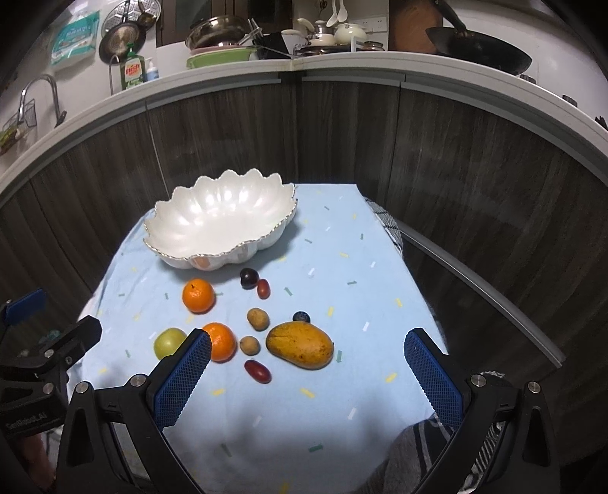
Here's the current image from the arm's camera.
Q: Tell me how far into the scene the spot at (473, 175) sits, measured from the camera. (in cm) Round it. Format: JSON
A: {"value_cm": 31}
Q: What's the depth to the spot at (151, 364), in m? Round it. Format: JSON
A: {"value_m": 0.23}
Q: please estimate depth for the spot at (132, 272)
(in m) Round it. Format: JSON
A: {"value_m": 0.34}
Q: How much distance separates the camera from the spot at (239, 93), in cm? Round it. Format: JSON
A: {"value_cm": 50}
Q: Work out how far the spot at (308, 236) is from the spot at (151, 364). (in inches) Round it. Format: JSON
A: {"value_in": 13}
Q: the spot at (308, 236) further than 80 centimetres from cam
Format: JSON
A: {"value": false}
